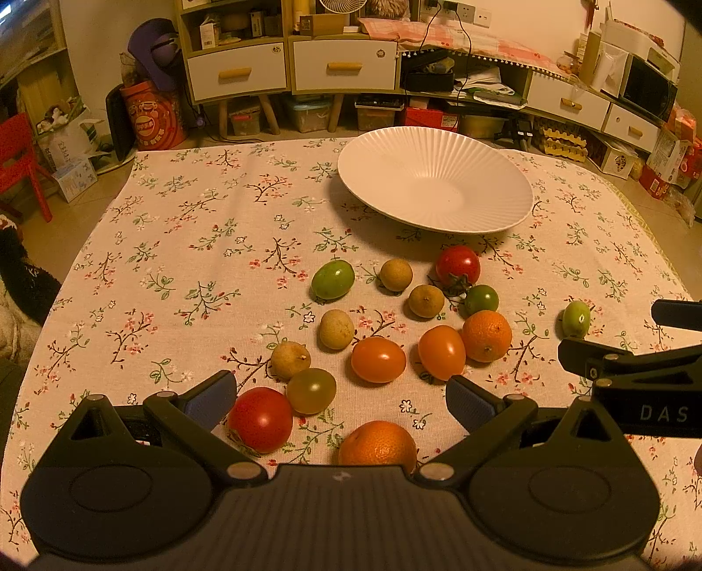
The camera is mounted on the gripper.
**Question:** Please report the distance between the lens and the spot at (199, 140).
Options: 96.2 inches | 46.9 inches | 197.1 inches | 22.9 inches
**Answer:** 46.9 inches

**Question:** What's the spatial distance between the spot at (195, 325) and the spot at (280, 443)?
Options: 3.1 inches | 4.9 inches
**Answer:** 4.9 inches

**Question:** Is the spot at (195, 325) nearer to the camera than the spot at (424, 261), or the other way round?
Options: the spot at (195, 325) | the spot at (424, 261)
**Answer:** the spot at (195, 325)

**Question:** how far is the spot at (424, 261) from the spot at (199, 140) in real life
Options: 89.3 inches | 29.7 inches | 51.5 inches
**Answer:** 51.5 inches

